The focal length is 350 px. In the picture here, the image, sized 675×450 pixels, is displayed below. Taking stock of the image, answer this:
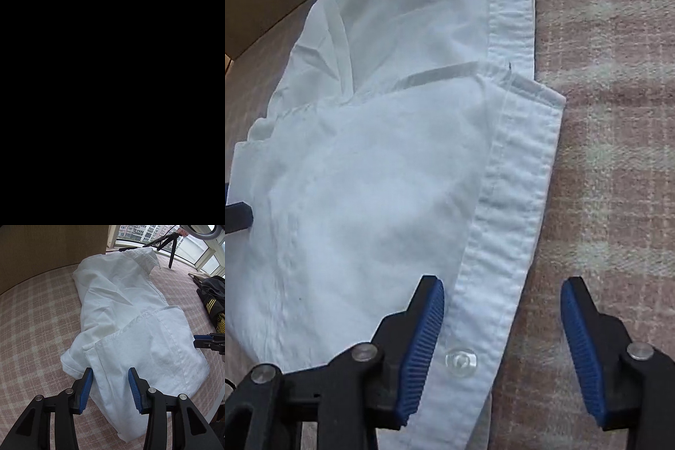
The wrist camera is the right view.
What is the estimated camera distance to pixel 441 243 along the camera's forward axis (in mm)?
134

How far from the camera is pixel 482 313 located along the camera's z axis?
124mm

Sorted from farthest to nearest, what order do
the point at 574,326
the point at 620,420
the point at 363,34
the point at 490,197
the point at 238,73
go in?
the point at 238,73, the point at 363,34, the point at 490,197, the point at 574,326, the point at 620,420

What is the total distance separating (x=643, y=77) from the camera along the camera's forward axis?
0.12 metres

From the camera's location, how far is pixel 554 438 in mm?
119

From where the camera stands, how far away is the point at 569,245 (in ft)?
0.43

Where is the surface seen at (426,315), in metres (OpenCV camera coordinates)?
(-0.007, 0.026, 0.099)

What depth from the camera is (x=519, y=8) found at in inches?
6.40

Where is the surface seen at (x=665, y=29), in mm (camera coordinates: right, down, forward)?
(95, -88, 118)

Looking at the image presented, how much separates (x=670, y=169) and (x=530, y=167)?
5.5cm

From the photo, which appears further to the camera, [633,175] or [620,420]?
[633,175]

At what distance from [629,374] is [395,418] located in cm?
5.3

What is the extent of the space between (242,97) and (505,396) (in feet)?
1.76

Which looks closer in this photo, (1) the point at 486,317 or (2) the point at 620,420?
(2) the point at 620,420

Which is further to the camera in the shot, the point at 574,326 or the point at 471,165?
the point at 471,165

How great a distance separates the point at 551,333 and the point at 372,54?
0.20 m

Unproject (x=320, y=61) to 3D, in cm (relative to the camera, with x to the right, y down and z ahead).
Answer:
(-10.2, -12.0, 23.3)

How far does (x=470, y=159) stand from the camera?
133 mm

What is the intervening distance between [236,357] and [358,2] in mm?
346

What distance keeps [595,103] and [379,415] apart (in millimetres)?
139

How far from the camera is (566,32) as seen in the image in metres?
0.15

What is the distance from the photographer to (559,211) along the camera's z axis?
0.14 m

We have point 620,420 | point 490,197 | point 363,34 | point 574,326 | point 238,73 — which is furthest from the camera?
point 238,73
